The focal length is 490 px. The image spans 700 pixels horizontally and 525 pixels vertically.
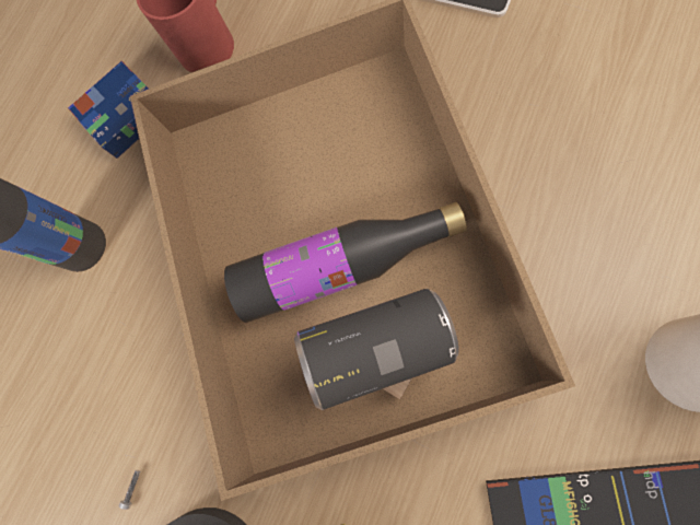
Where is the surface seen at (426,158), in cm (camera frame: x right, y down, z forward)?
(8.1, -11.2, 52.0)

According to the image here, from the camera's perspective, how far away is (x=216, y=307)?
1.681 ft

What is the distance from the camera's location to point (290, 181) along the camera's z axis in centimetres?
53.5

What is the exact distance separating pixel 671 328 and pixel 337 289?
297mm

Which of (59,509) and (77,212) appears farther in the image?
(77,212)

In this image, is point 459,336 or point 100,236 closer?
point 459,336

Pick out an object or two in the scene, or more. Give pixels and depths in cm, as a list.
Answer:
- can [376, 348]: 37.0 cm
- bottle [331, 260]: 44.6 cm
- bolt [126, 501]: 47.4 cm
- box [111, 109]: 55.5 cm

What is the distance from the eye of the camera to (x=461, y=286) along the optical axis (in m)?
0.48

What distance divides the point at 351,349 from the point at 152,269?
0.28m

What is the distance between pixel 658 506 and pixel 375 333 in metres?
0.29

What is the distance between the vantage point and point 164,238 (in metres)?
0.46

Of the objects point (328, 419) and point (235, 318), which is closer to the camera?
point (328, 419)

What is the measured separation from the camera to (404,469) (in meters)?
0.46

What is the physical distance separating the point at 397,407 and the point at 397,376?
9.9cm

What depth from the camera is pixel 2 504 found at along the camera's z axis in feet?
1.63

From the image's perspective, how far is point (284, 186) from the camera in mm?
534

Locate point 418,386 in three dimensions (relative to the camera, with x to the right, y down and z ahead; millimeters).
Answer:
(66, 119, 467)

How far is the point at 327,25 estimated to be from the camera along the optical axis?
0.49 meters
